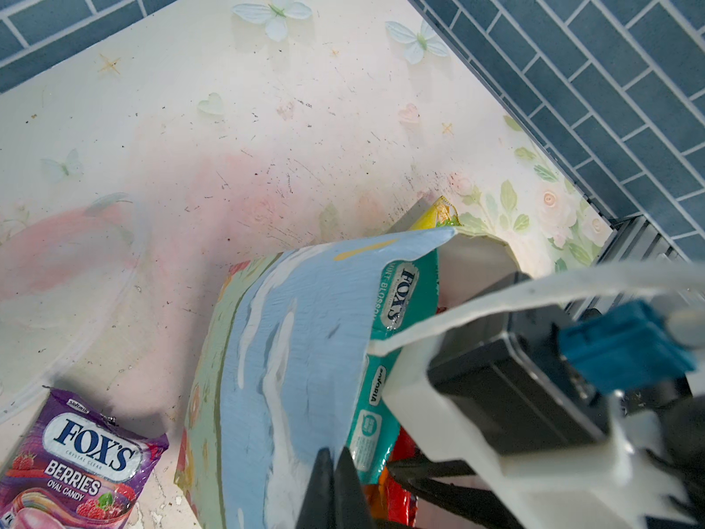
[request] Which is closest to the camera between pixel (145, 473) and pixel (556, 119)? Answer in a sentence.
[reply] Of pixel (145, 473) and pixel (556, 119), the lower depth value goes to pixel (145, 473).
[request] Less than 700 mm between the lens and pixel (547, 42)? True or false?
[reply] true
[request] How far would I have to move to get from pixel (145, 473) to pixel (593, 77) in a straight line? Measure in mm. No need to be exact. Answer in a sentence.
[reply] Between pixel (145, 473) and pixel (593, 77), the distance is 770 mm.
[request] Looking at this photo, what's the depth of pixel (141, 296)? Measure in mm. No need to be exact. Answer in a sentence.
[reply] Pixel (141, 296) is at a depth of 328 mm.
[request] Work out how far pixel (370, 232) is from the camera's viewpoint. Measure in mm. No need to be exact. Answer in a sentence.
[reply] Pixel (370, 232) lies at roughly 419 mm from the camera.
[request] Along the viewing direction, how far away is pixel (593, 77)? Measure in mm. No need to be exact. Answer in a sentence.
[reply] The z-distance from the camera to pixel (593, 77) is 497 mm.
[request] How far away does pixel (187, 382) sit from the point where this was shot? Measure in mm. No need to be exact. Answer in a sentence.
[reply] Pixel (187, 382) appears at a camera distance of 319 mm.
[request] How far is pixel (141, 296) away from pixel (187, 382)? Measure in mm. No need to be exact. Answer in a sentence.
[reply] As the crow flies, pixel (141, 296) to pixel (187, 382) is 108 mm.
